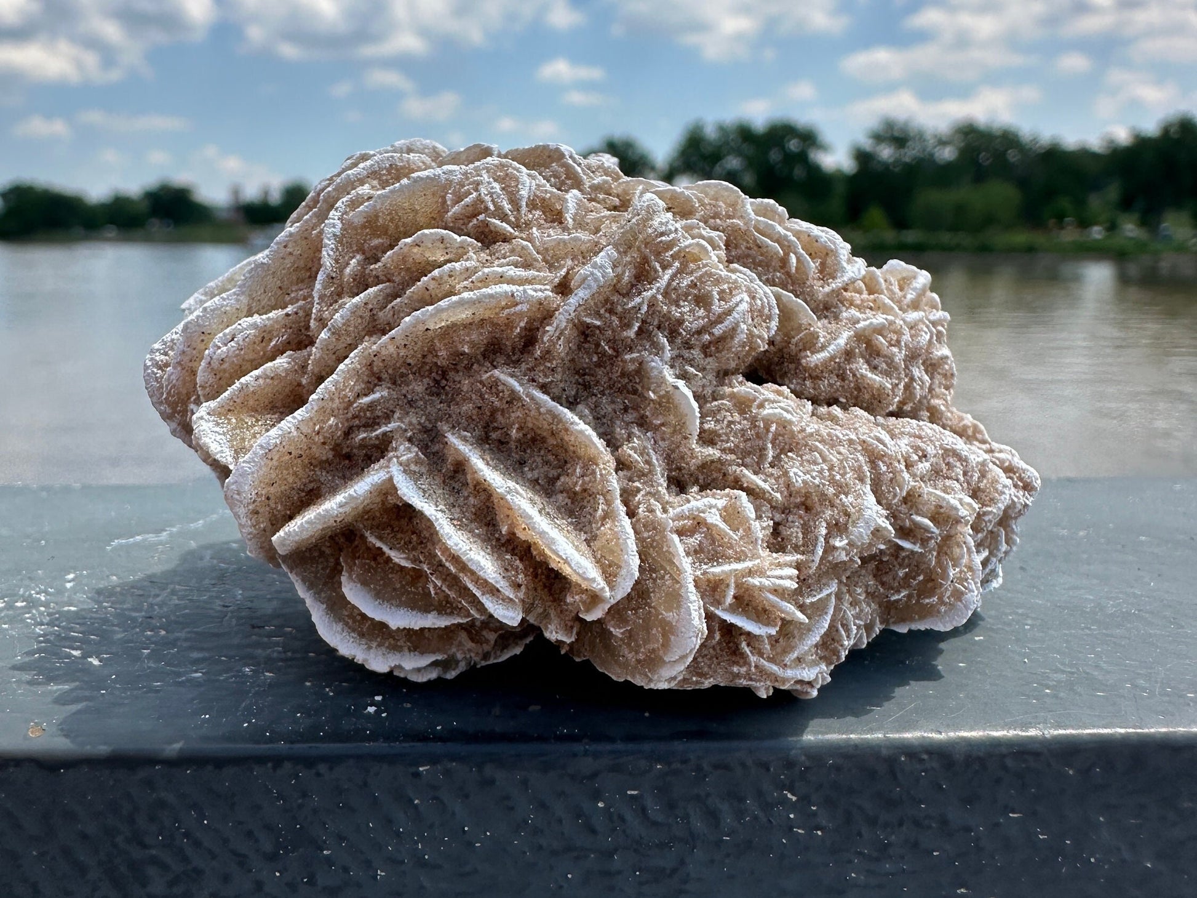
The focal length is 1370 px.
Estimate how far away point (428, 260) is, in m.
0.166
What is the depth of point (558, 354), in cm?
16.0
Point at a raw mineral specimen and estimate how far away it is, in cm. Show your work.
Pixel: (588, 421)
Edges: (157, 344), (1025, 505)
Span in pixels = sqrt((1025 - 157)^2 + (505 - 344)^2) = 883 px
Actual span: about 10.5 cm
Depth = focal length * actual span / span in pixels = 1370 * 10.5 / 883 = 16.3 cm
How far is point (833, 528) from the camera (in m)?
0.162
